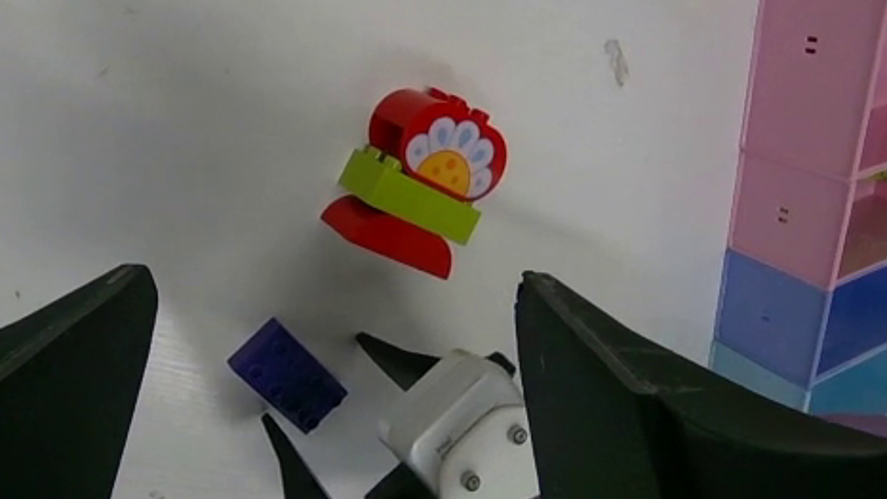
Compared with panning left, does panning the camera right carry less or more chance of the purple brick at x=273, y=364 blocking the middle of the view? less
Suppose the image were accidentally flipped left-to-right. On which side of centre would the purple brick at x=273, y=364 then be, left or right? right
